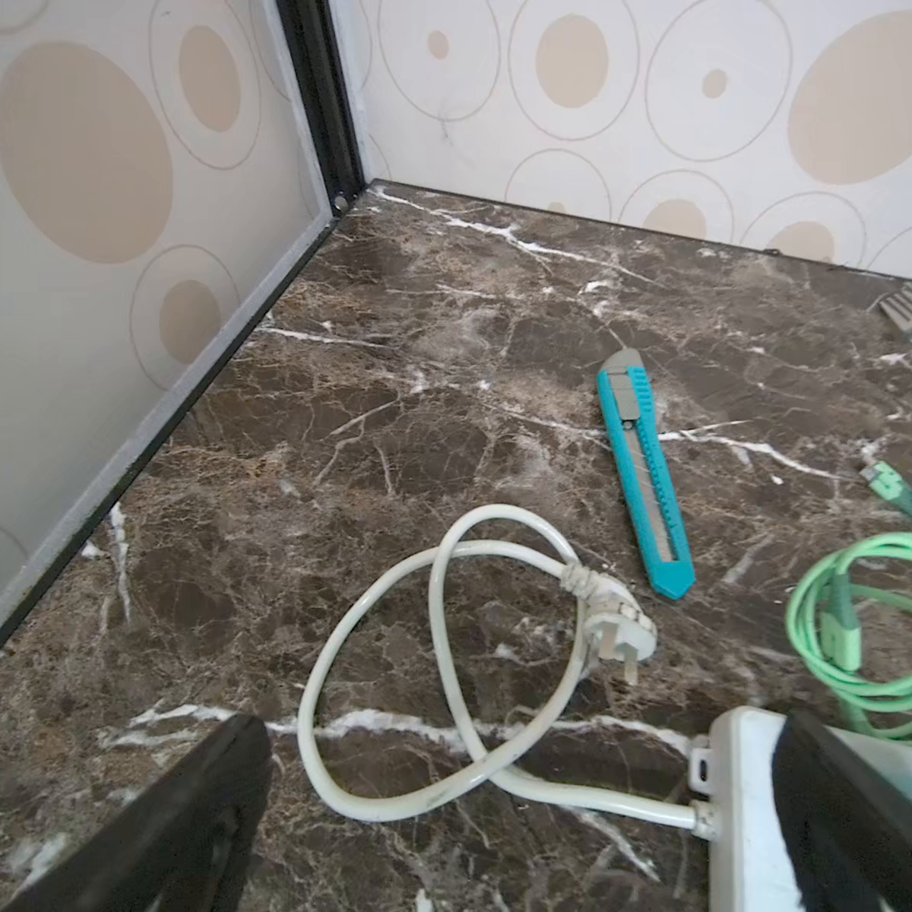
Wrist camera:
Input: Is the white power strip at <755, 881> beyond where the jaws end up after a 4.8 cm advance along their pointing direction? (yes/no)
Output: No.
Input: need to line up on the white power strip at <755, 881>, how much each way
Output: 8.2 cm right and 11.1 cm down to line up with the white power strip at <755, 881>.
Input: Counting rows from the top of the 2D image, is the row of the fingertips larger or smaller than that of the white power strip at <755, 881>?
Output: The row number is smaller for the fingertips.
